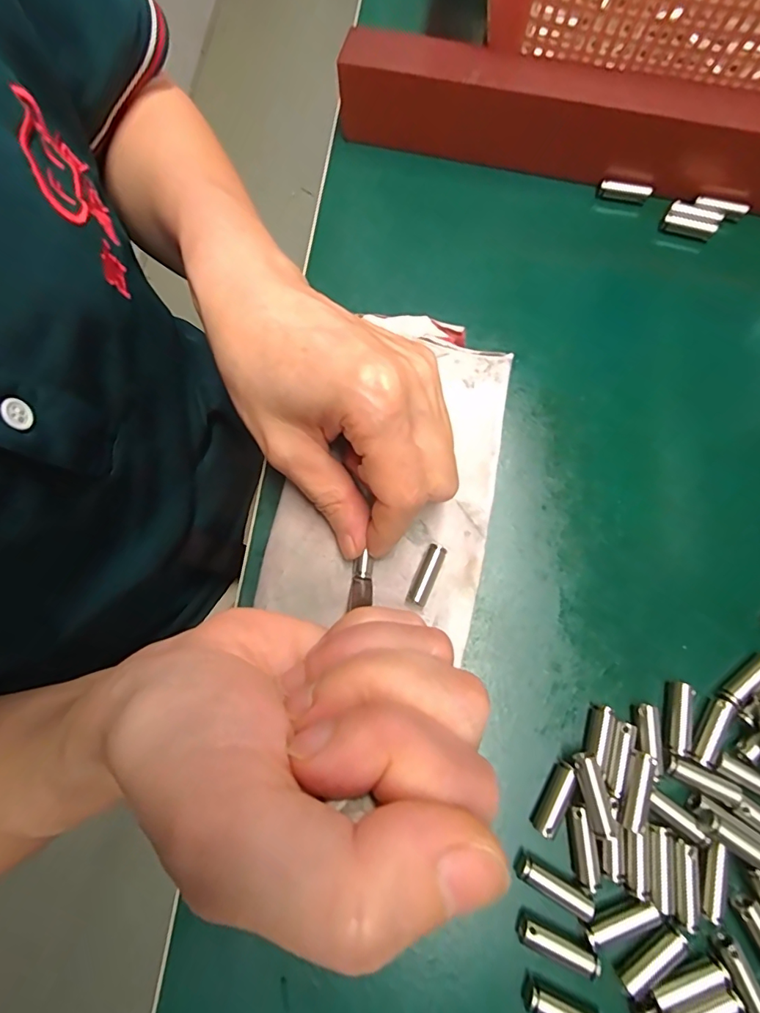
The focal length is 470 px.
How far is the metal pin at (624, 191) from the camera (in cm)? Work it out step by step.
Edge pixels: (598, 187), (650, 196)
Real span ~ 2.8 cm
Span in the image = sqrt((650 - 598)**2 + (196 - 187)**2) = 53 px
Distance = focal length * real span / span in the image = 470 * 2.8 / 53 = 24.8 cm
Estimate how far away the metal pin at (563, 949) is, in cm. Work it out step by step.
Edge pixels: (517, 924), (600, 970)
Real span ~ 3.1 cm
Span in the image = sqrt((600 - 517)**2 + (970 - 924)**2) = 95 px
Distance = focal length * real span / span in the image = 470 * 3.1 / 95 = 15.3 cm
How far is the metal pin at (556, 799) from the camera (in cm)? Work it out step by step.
Edge pixels: (571, 764), (539, 833)
Real span ~ 2.6 cm
Span in the image = sqrt((571 - 539)**2 + (833 - 764)**2) = 76 px
Distance = focal length * real span / span in the image = 470 * 2.6 / 76 = 16.1 cm
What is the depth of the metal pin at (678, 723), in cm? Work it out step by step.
Edge pixels: (680, 681), (678, 756)
Real span ~ 2.7 cm
Span in the image = sqrt((680 - 678)**2 + (756 - 681)**2) = 75 px
Distance = focal length * real span / span in the image = 470 * 2.7 / 75 = 16.9 cm
